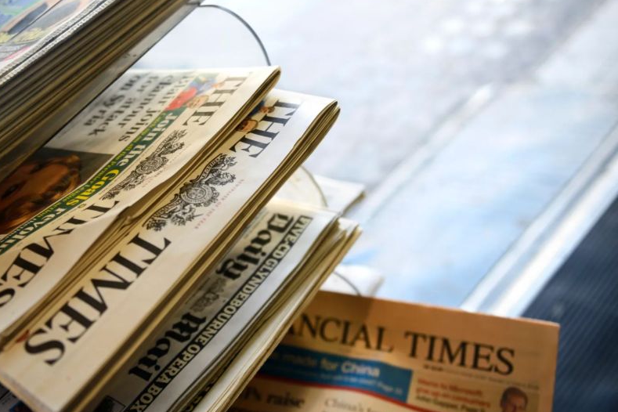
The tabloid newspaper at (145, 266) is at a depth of 58.4 cm.
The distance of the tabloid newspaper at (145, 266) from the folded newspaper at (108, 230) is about 3.3 cm.
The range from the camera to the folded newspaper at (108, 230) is 59.3 cm.
